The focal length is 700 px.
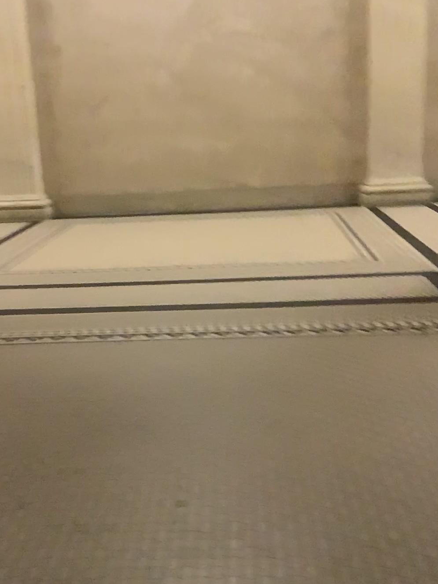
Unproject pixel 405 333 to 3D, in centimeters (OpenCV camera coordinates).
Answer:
(95, 21, 362)

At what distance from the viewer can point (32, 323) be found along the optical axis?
3.92 meters

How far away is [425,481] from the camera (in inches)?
86.9

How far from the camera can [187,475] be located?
2.28 m

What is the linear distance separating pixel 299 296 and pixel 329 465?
2.10 metres

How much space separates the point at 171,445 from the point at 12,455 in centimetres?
55

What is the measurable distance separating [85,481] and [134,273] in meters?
2.66

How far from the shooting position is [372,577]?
1765mm

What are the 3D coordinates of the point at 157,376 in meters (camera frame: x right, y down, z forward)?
(-0.27, 0.37, 3.13)

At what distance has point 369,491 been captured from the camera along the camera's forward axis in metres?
2.15

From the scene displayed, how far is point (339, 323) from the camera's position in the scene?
381cm

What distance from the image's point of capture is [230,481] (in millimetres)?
2226

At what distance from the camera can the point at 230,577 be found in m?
1.77

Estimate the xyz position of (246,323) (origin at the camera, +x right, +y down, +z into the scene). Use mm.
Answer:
(152, 170, 3862)

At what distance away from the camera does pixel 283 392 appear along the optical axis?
2917 mm
